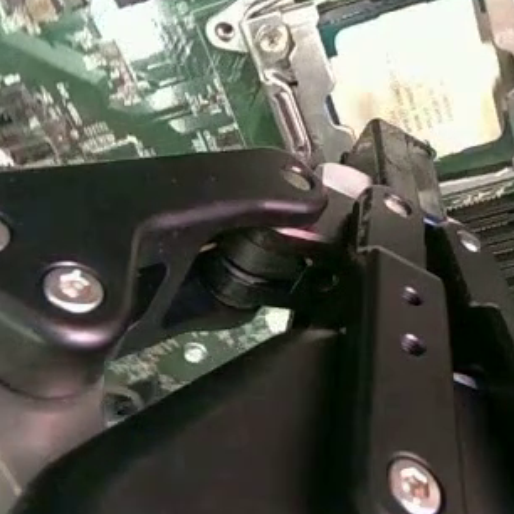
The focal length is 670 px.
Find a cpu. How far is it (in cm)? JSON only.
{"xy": [422, 74], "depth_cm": 18.0}
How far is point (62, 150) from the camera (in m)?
0.200
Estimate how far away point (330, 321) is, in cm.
9.8
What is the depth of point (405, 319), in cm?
8.7
